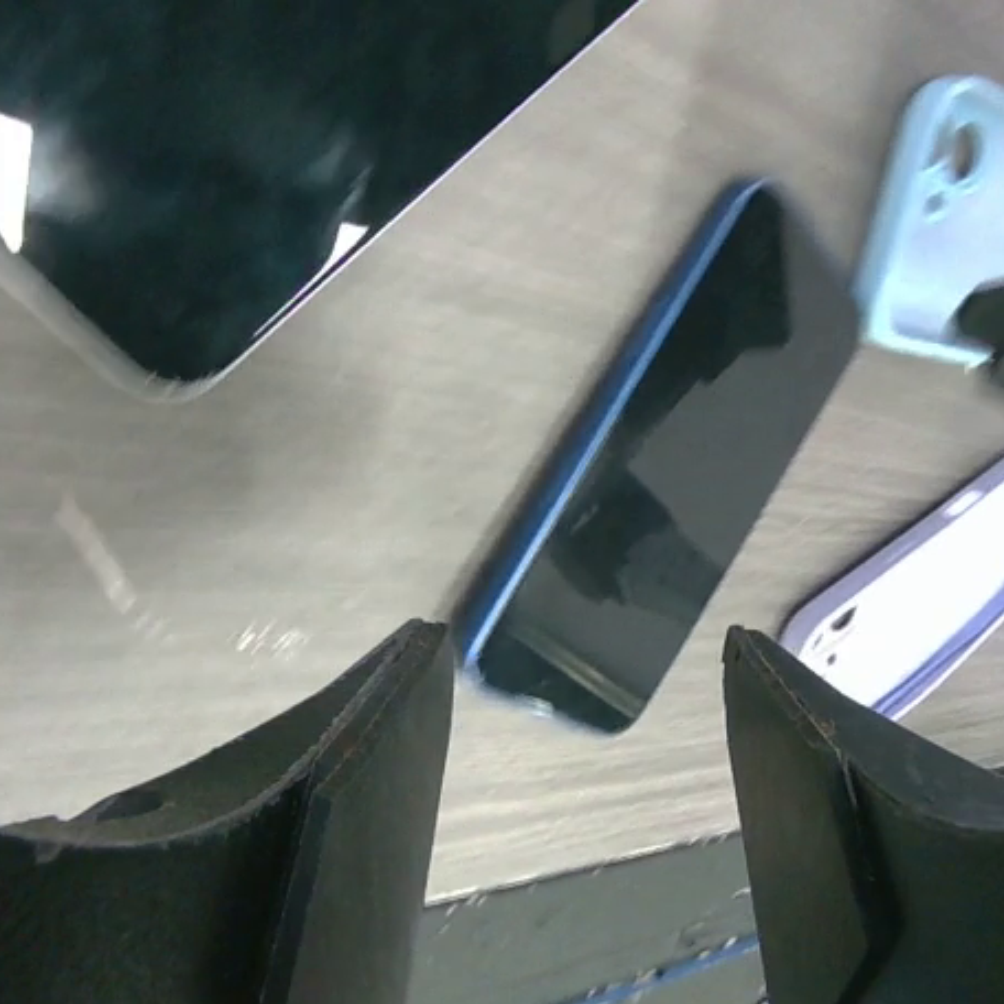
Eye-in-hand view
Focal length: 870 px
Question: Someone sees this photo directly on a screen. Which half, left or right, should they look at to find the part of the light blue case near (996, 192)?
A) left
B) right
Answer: B

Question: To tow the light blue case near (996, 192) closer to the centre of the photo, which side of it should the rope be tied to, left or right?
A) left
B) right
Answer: A

